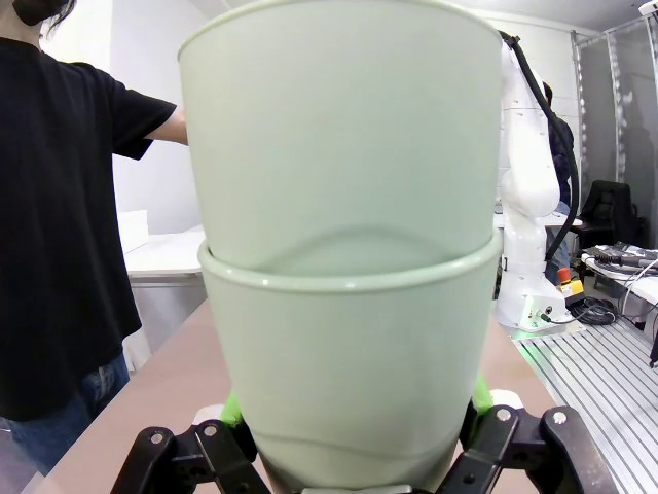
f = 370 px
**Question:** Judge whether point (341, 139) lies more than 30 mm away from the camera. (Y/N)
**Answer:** Y

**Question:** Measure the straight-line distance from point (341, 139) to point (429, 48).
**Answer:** Looks like 24 mm.

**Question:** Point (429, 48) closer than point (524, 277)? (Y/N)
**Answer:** Y

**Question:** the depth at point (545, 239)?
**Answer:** Approximately 825 mm.

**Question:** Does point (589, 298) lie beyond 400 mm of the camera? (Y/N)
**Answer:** Y

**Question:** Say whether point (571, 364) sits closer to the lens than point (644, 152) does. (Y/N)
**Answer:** Y

